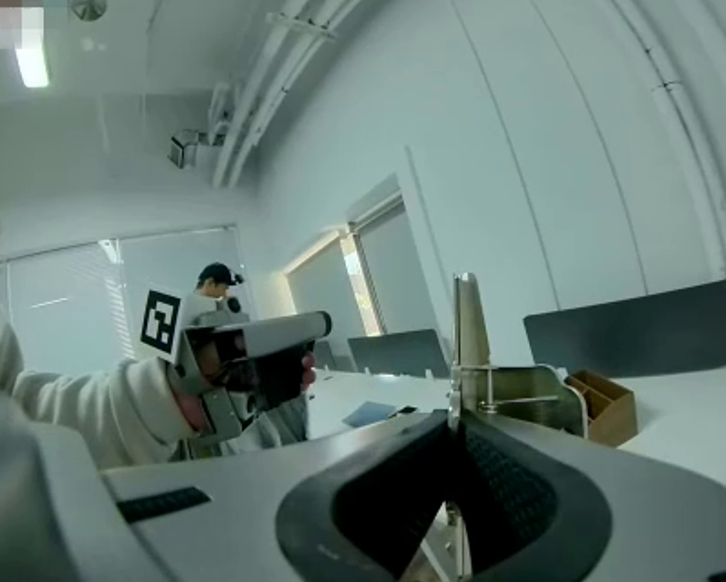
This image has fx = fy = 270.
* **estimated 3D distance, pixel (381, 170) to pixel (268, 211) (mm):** 1773
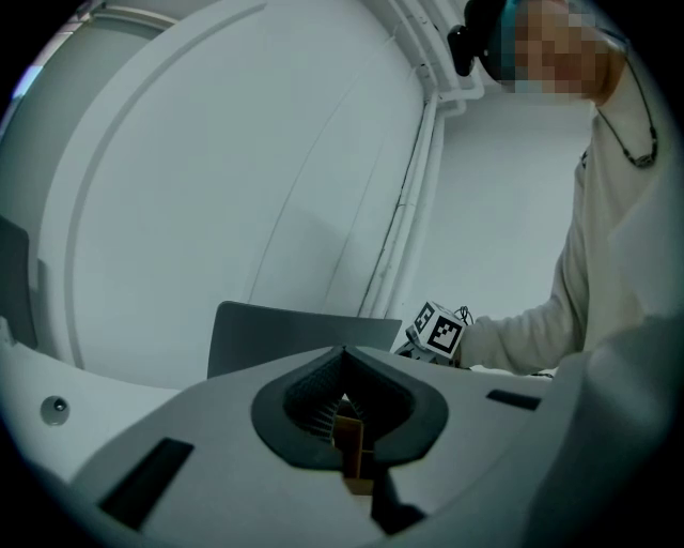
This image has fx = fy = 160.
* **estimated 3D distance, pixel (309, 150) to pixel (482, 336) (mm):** 622
